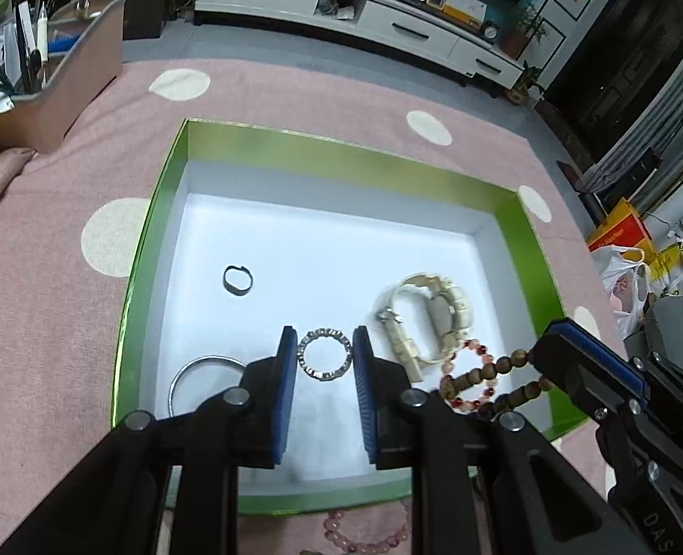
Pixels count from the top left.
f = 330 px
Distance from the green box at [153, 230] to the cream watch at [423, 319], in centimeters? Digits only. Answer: 20
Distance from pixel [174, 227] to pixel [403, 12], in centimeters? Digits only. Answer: 177
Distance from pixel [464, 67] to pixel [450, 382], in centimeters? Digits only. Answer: 209
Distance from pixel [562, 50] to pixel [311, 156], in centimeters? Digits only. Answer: 288
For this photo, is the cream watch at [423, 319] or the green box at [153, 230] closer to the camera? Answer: green box
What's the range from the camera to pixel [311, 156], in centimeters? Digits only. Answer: 21
